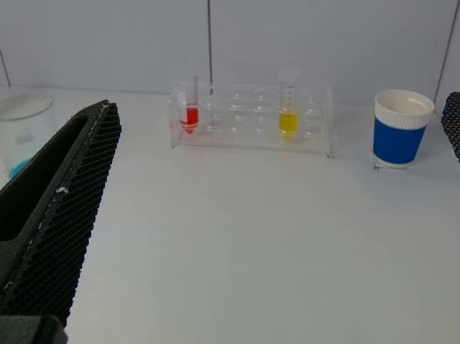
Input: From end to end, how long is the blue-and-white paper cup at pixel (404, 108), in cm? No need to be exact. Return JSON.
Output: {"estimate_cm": 11}
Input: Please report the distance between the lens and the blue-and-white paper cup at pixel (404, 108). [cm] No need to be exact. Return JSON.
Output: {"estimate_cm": 59}
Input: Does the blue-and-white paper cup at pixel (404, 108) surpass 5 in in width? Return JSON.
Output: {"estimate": false}
